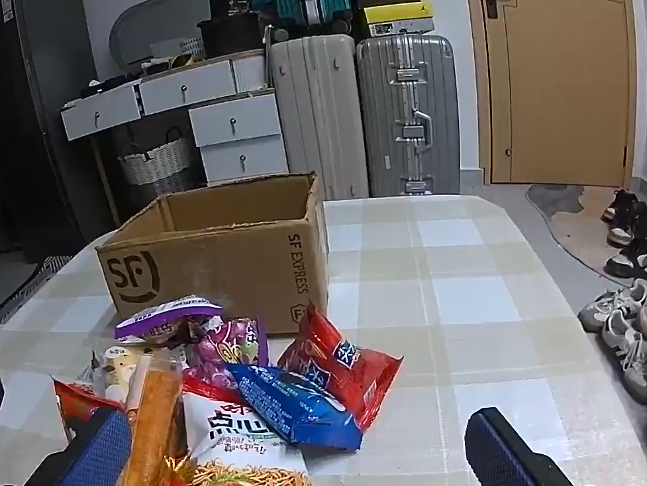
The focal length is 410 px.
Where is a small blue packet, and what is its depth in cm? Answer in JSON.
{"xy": [306, 414], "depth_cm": 22.7}
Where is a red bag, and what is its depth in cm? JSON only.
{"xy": [358, 376], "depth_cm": 27.3}
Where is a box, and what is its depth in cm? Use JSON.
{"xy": [248, 244], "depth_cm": 32.9}
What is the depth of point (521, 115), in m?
1.757
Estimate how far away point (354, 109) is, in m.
1.386
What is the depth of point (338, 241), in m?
0.525
